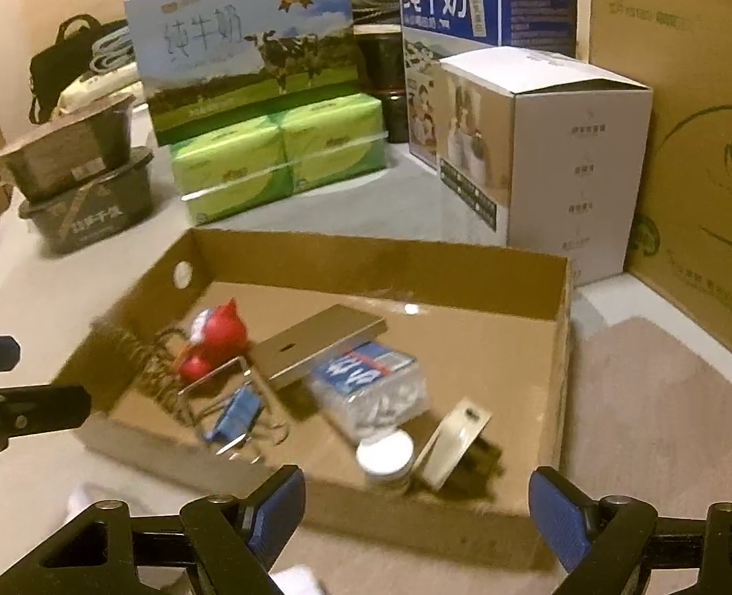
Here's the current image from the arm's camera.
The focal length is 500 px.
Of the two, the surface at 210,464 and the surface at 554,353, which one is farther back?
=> surface at 554,353
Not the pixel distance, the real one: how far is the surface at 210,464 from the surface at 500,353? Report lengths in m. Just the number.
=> 0.219
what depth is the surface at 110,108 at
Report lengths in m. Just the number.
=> 0.540
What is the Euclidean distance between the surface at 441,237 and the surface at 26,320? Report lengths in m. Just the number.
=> 0.477
